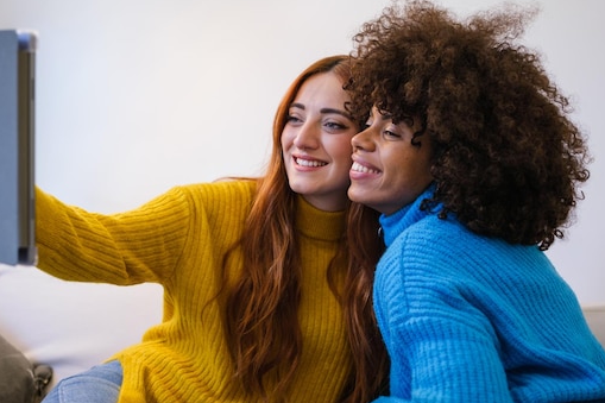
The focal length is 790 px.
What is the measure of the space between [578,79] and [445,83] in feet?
3.09

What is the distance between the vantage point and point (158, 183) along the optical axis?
7.87 feet

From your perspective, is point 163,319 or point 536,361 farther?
point 163,319

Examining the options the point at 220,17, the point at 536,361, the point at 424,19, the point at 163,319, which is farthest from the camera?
the point at 220,17

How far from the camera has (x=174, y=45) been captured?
2384 millimetres

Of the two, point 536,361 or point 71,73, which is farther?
point 71,73

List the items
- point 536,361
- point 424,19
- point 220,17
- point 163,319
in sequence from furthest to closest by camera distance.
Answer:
point 220,17 > point 163,319 > point 424,19 > point 536,361

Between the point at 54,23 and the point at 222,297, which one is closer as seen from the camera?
the point at 222,297

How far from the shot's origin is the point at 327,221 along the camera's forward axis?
1622mm

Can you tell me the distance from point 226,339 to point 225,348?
0.02m

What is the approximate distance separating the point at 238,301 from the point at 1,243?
2.07 feet

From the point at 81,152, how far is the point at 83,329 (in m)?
0.75

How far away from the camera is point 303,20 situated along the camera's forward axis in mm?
2232

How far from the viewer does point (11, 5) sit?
8.33ft

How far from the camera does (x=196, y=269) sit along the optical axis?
1537mm

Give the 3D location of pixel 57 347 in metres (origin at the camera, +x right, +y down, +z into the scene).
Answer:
(-0.60, 0.36, 1.93)

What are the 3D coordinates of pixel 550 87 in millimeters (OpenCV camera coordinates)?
(418, -192, 1321)

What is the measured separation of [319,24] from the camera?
2.22 m

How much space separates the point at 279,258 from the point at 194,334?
0.75 ft

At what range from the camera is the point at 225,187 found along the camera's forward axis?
1623 mm

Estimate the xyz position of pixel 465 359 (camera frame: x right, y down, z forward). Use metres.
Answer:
(0.21, 0.21, 1.04)

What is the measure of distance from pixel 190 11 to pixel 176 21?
56 millimetres

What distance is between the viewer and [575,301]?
1302 mm
